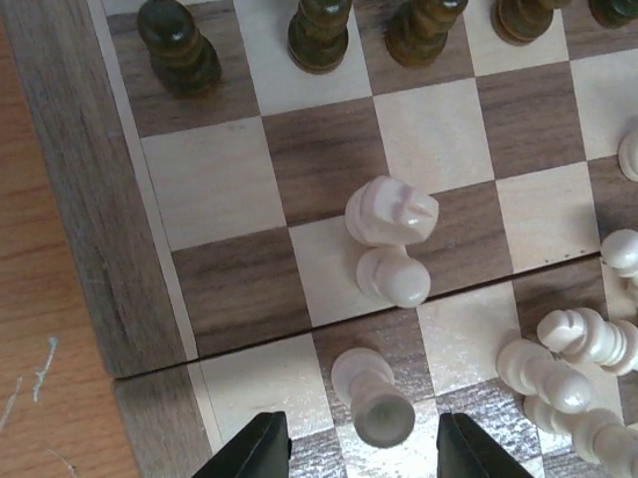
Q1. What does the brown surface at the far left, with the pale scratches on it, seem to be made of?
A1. Wood, or a wood-look material

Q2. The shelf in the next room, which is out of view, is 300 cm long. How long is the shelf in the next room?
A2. 300 cm

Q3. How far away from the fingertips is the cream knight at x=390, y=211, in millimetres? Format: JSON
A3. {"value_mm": 48}

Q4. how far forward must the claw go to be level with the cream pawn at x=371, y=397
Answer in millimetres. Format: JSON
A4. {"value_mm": 6}

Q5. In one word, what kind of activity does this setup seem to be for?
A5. Chess

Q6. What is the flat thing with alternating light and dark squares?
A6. It is a chessboard.

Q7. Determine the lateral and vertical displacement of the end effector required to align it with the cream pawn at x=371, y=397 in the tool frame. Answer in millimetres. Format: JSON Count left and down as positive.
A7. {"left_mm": -2, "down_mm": -6}

